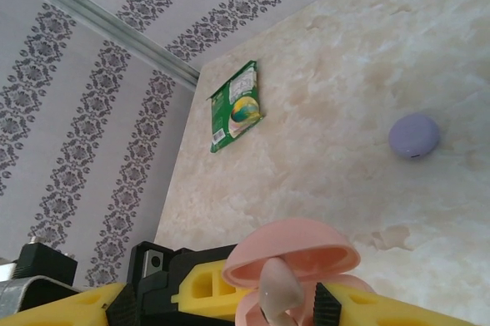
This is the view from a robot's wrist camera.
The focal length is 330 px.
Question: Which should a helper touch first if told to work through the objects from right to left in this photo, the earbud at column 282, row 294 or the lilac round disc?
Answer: The lilac round disc.

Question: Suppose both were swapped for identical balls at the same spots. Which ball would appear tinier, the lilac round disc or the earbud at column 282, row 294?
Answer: The lilac round disc.

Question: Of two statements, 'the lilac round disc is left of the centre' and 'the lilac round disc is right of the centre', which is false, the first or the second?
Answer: The first.

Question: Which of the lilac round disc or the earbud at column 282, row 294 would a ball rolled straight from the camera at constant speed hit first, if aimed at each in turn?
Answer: The earbud.

